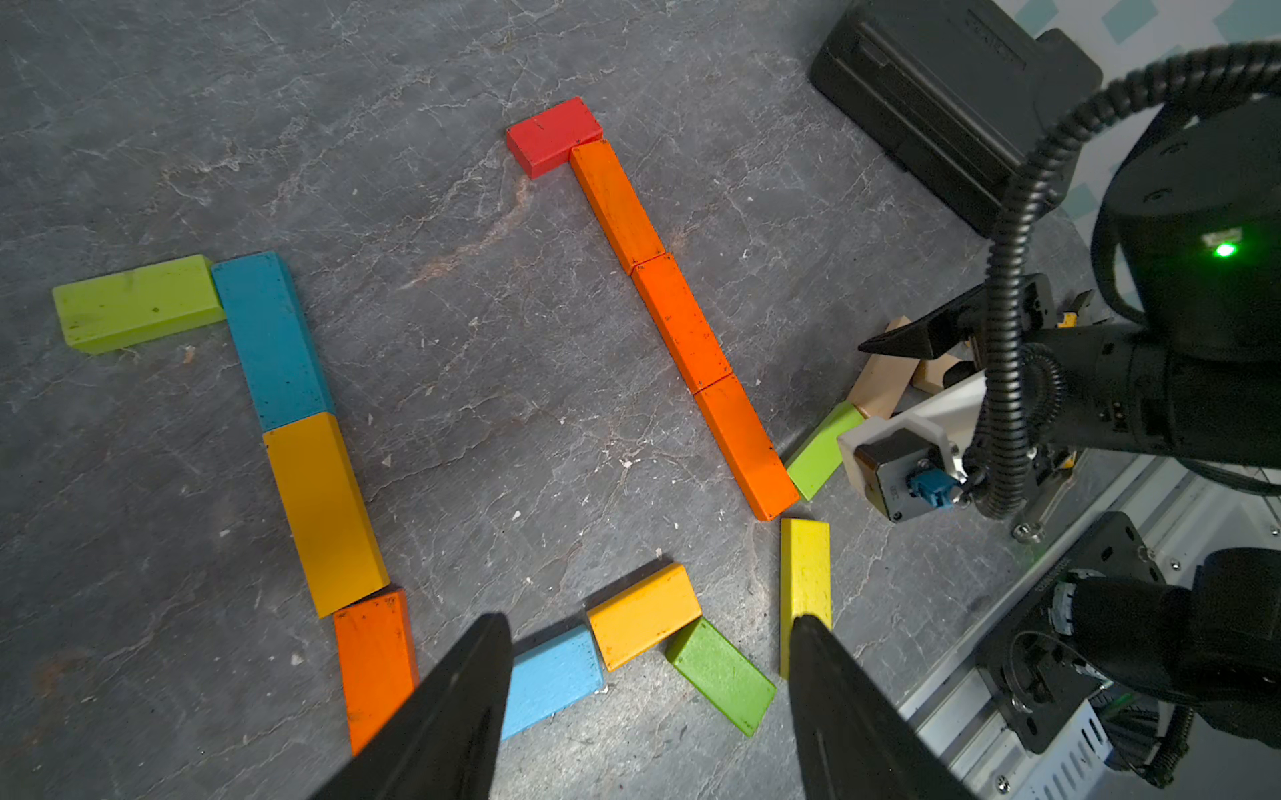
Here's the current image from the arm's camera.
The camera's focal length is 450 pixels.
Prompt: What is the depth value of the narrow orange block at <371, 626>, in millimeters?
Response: Depth: 216 mm.

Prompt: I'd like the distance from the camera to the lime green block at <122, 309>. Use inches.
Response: Roughly 8.6 in from the viewpoint.

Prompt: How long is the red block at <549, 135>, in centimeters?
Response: Around 6.3 cm, longest side.

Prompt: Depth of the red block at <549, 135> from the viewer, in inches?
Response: I'd estimate 12.0 in.

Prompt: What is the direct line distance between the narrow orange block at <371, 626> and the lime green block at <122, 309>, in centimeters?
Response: That's roughly 18.9 cm.

